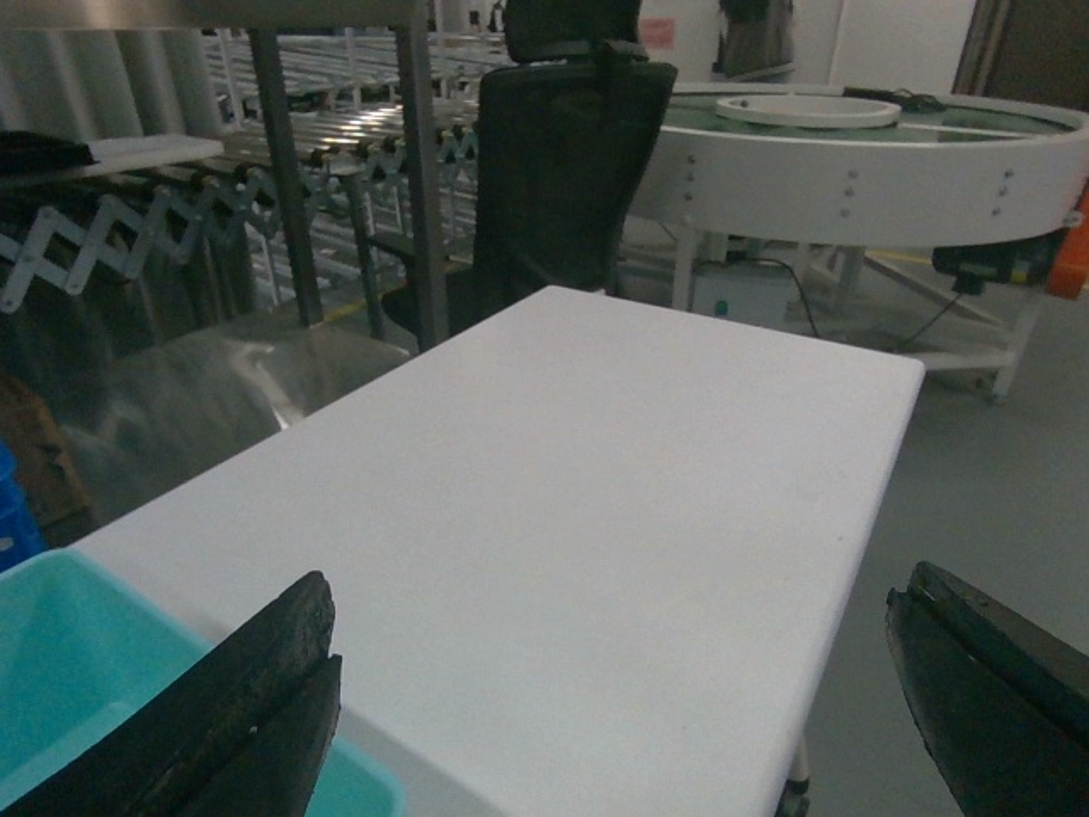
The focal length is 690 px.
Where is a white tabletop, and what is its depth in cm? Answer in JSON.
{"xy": [598, 494], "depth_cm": 55.9}
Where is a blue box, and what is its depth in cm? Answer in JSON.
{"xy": [101, 683], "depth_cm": 35.0}
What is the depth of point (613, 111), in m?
1.314
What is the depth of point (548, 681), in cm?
39.5
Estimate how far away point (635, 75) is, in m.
1.294
